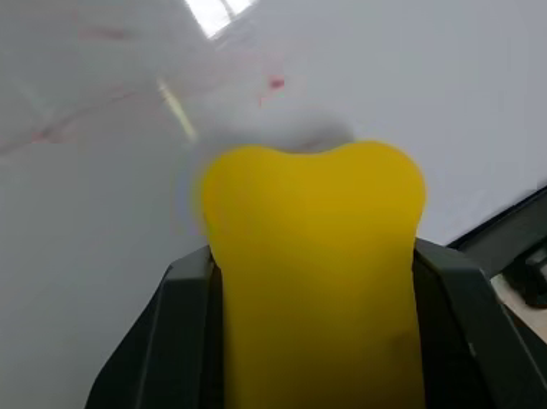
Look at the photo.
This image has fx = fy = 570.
1. Between the spot at (x=372, y=339) and the spot at (x=221, y=119), which is at greater depth?
the spot at (x=221, y=119)
2. Depth to the spot at (x=305, y=93), please.
4.5 inches
3. camera to the spot at (x=256, y=372) distance pls
3.0 inches
